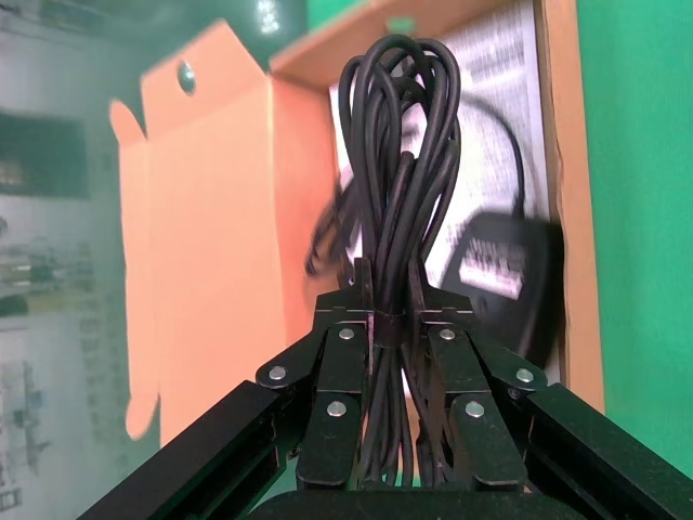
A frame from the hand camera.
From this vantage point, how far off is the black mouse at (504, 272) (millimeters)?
230
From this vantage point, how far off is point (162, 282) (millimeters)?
407
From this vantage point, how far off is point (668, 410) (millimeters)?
189
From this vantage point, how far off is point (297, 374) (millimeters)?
109
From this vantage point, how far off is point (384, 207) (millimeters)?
156
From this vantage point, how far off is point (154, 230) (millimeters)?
415
